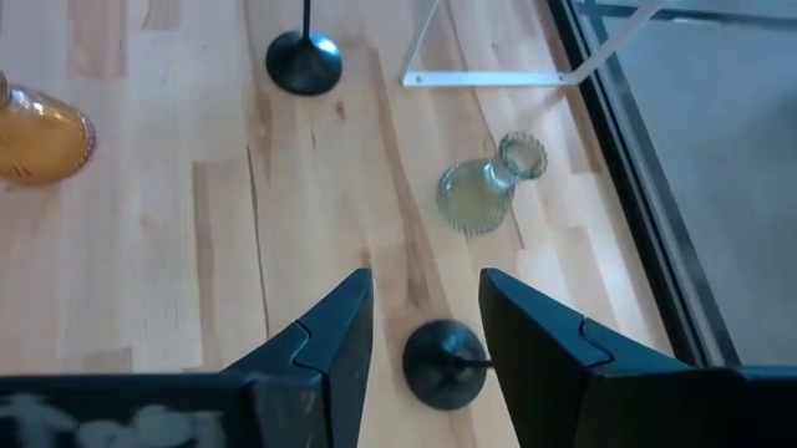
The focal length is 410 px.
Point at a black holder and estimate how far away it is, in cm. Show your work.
Location: (445, 364)
Opposite edges: (413, 332), (476, 395)
Apparent size = sqrt((476 - 413)**2 + (395 - 332)**2) = 89 px
Physical size ~ 6.8 cm
Distance from the camera = focal length * physical size / apparent size = 410 * 6.8 / 89 = 31.3 cm
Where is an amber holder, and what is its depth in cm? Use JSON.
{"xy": [37, 137], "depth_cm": 27.3}
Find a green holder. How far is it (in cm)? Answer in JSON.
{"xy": [480, 193], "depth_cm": 33.2}
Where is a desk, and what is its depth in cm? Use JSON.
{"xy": [187, 249], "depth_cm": 30.2}
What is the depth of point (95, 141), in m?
0.31
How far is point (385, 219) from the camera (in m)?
0.35
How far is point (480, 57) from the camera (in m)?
0.43
